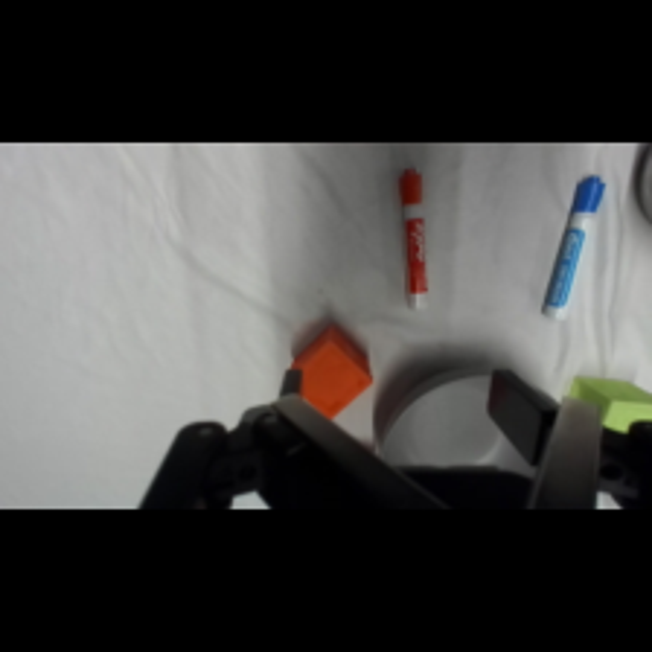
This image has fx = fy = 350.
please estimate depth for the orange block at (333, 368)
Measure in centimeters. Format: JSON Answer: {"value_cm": 31.3}
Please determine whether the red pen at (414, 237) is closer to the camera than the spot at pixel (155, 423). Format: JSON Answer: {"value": true}
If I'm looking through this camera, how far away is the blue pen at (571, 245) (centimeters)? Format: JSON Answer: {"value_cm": 31.7}
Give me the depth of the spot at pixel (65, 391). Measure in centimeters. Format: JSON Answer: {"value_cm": 37.8}
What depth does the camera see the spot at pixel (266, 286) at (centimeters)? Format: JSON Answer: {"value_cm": 34.2}
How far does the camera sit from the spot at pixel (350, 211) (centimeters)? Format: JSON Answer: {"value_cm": 32.2}
